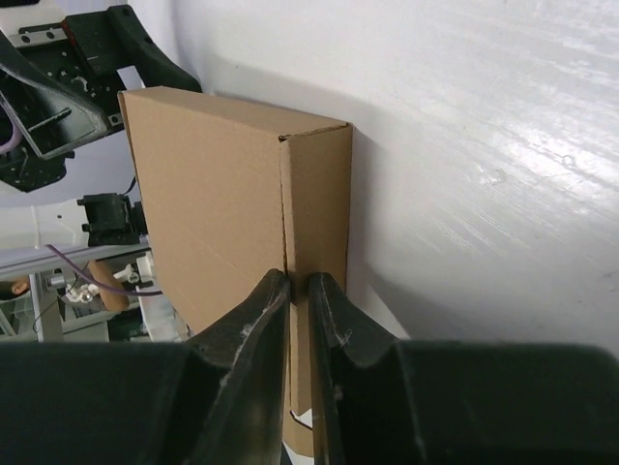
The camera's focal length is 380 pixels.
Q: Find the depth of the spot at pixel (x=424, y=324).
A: 12.6 cm.
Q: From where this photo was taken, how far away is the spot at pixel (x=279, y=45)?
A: 17.7 cm.
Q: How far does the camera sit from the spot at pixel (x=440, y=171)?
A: 10.6 cm.
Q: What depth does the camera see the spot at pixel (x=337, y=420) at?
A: 6.1 cm.
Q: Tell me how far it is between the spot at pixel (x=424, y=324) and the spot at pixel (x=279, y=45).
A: 13.8 cm.
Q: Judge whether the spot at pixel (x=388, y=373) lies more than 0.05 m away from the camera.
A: Nope.
